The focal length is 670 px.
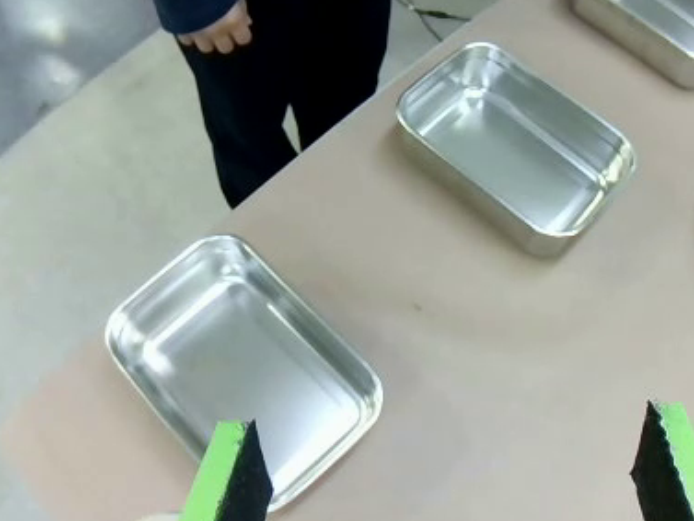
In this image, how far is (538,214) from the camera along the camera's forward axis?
54.7cm

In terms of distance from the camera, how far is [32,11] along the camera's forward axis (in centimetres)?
190.4

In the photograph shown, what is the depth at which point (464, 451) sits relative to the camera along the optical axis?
1.535ft

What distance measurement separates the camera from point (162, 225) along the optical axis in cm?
157.0

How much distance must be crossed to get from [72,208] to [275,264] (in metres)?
1.244

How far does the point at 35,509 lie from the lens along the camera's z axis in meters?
1.286

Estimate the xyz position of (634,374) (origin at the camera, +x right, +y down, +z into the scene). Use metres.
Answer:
(0.226, 0.091, 0.489)

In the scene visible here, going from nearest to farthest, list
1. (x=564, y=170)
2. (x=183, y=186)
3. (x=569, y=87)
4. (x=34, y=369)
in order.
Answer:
1. (x=564, y=170)
2. (x=569, y=87)
3. (x=34, y=369)
4. (x=183, y=186)

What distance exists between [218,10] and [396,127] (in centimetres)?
24.6

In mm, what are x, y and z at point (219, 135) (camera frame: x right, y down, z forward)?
(-207, -202, 1056)

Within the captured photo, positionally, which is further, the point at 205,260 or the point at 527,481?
the point at 205,260

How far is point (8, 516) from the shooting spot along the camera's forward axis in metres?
1.274

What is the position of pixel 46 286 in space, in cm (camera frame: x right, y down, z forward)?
(-72.8, 6.1, 150.9)

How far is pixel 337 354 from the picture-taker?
18.41 inches

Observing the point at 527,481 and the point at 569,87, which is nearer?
the point at 527,481

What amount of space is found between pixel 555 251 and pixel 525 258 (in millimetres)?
27

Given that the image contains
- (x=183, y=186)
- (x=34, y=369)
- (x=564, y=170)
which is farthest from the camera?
(x=183, y=186)

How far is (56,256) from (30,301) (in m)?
0.126

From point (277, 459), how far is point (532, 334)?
0.218 metres

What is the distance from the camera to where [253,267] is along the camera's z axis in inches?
19.24

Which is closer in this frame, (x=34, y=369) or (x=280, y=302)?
(x=280, y=302)

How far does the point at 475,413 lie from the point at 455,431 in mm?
21

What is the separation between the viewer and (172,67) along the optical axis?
1785 mm
